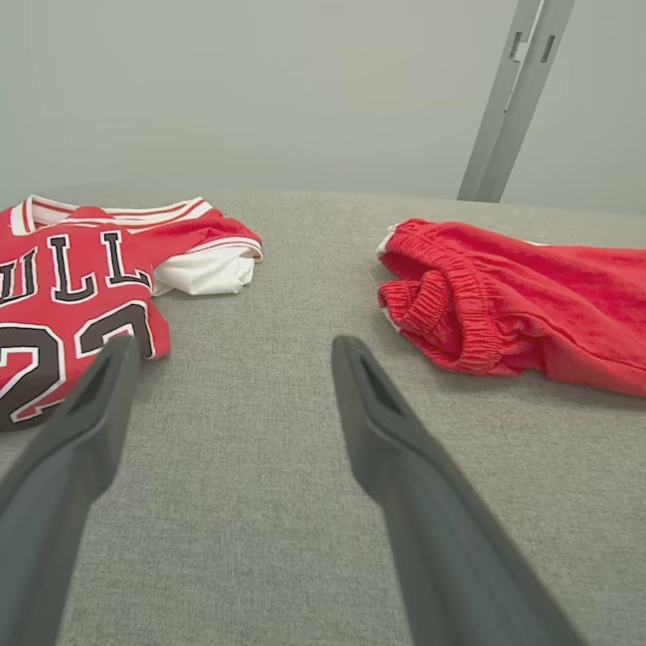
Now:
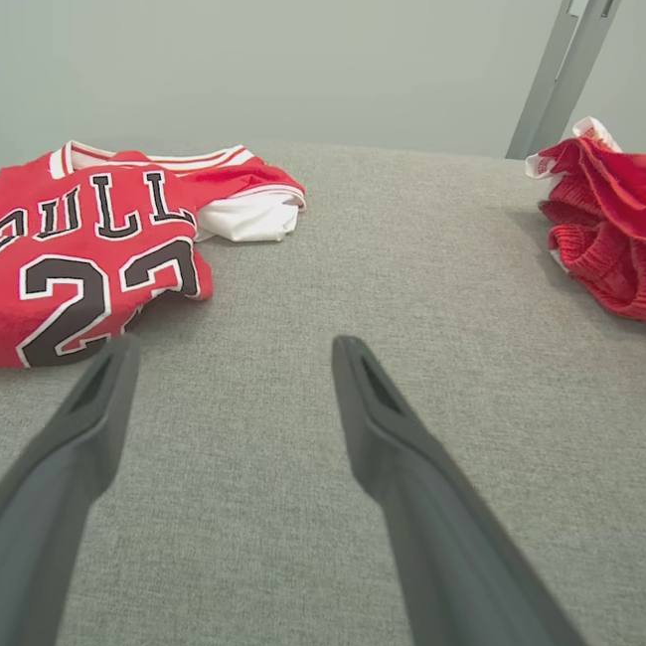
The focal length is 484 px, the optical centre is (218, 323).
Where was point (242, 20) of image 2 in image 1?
[202, 68]
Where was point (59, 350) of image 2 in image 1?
[14, 417]
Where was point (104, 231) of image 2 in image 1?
[61, 294]
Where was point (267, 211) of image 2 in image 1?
[225, 264]
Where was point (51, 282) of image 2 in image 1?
[5, 352]
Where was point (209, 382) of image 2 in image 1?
[166, 442]
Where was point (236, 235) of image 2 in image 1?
[193, 288]
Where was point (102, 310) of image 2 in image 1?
[57, 378]
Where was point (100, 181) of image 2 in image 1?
[58, 242]
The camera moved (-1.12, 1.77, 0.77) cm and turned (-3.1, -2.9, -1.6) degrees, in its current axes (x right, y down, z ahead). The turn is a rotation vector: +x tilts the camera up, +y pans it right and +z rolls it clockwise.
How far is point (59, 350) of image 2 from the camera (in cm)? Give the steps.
In image 1: (14, 417)
Lens distortion: small
Without the rotation = (14, 417) rotated by (3.1, 2.9, 1.6) degrees = (42, 383)
Shift in y = 383 - 350 = 33 px
Pixels from centre = 383 - 323 = 60 px
Depth = (focal length · move down - pixels from centre · move ahead) / shift = (484 · 1.77 - 60 · 0.77) / 33 = (856.68 - 46.2) / 33 = 810.48 / 33 = 24.6 cm
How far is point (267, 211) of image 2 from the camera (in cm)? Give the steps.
In image 1: (225, 264)
Lens distortion: small
Without the rotation = (225, 264) rotated by (3.1, 2.9, 1.6) degrees = (252, 238)
Shift in y = 238 - 211 = 27 px
Pixels from centre = 238 - 323 = -85 px
Depth = (focal length · move down - pixels from centre · move ahead) / shift = (484 · 1.77 - (-85) · 0.77) / 27 = (856.68 - (-65.45)) / 27 = 922.13 / 27 = 34.2 cm
